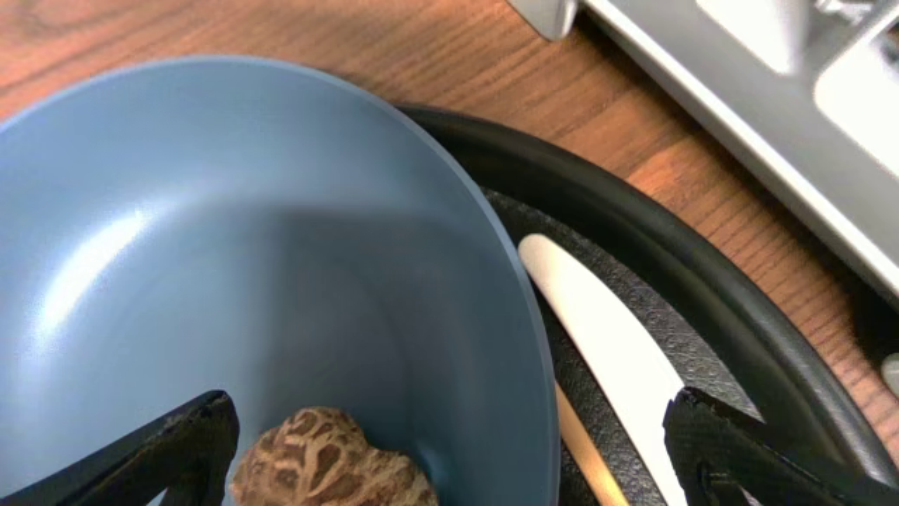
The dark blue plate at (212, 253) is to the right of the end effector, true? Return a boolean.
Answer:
false
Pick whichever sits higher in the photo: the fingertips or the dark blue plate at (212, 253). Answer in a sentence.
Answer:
The dark blue plate at (212, 253) is higher in the photo.
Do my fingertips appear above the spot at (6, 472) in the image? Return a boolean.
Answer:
True.
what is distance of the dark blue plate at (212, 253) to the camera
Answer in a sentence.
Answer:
The depth is 16.6 cm.
